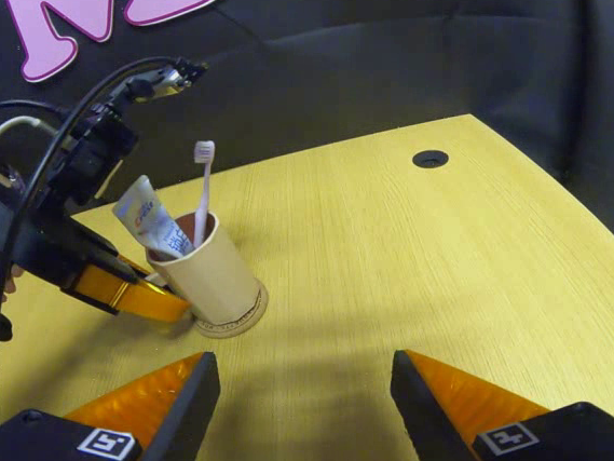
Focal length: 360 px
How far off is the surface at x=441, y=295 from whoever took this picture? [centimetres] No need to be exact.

Approximately 30 cm.

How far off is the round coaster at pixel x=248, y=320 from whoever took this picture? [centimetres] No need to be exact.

Approximately 33 cm.

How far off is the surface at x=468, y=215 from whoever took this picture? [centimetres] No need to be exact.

Approximately 37 cm.

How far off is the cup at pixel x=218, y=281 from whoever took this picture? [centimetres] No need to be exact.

Approximately 30 cm.

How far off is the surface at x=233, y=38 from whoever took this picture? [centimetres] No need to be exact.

Approximately 42 cm.

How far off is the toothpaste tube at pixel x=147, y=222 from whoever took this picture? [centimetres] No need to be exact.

Approximately 26 cm.

